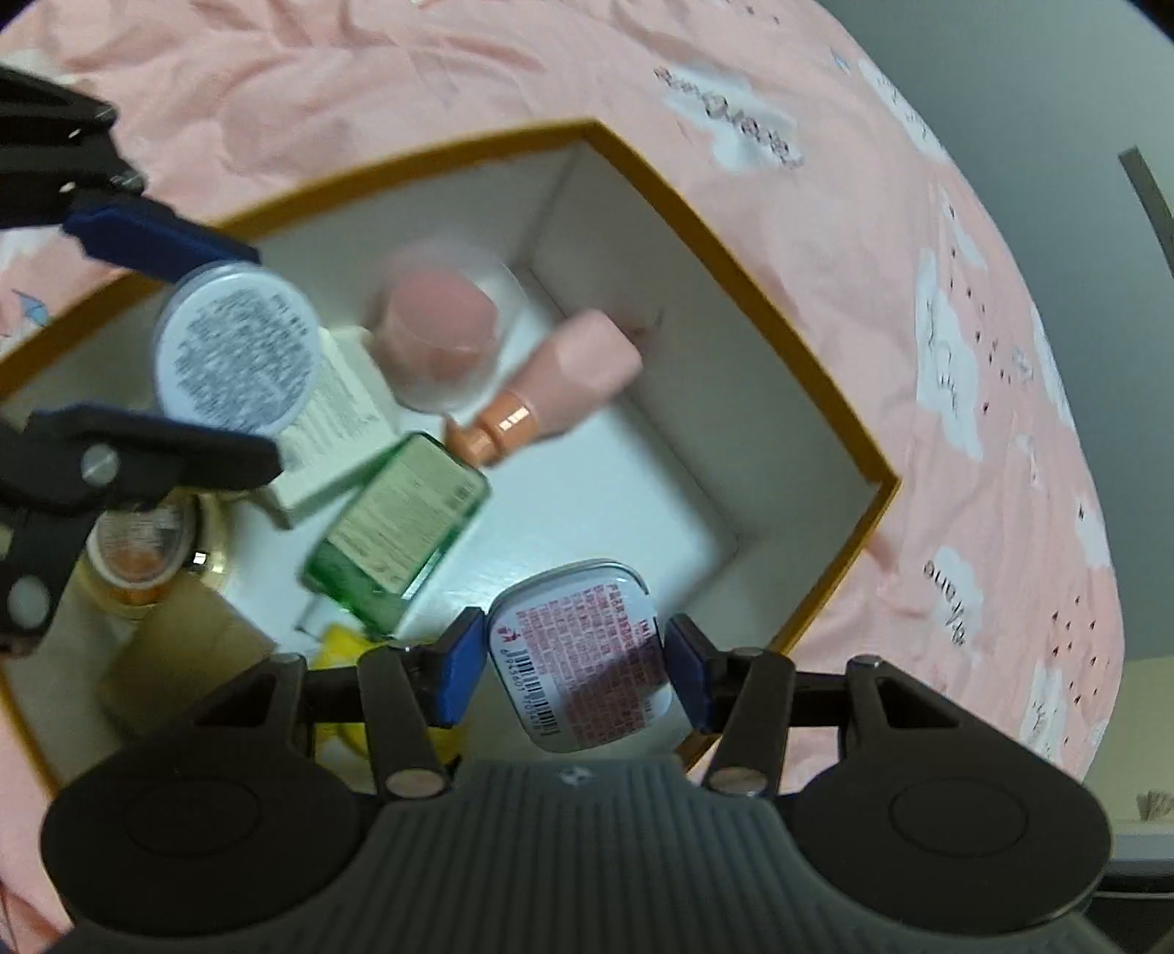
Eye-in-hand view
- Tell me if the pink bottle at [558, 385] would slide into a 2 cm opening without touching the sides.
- Nope.
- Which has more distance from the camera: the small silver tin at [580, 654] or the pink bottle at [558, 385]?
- The pink bottle is the more distant one.
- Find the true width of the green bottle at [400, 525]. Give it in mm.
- 42 mm or so.
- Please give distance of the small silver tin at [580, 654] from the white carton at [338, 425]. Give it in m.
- About 0.144 m.
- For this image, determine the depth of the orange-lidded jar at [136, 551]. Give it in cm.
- Estimated at 15.7 cm.
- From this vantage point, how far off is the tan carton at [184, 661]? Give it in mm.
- Somewhere near 134 mm.
